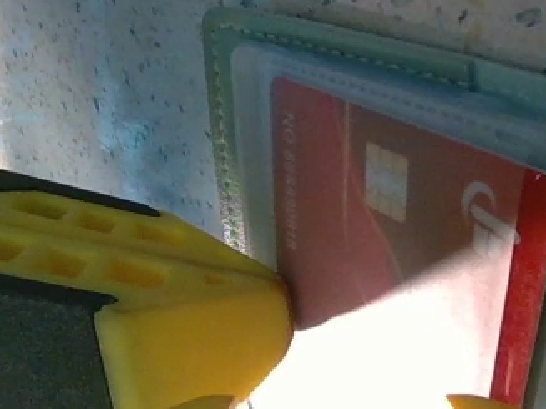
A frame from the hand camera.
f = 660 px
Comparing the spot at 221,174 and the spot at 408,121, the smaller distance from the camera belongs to the spot at 408,121.
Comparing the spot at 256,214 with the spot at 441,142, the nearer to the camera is the spot at 441,142.
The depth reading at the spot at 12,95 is 26.9 centimeters.
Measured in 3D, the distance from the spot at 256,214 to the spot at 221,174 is 2.1 centimeters.
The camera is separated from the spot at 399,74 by 9.6 centimeters.
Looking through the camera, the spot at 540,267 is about 8.0 centimeters away.
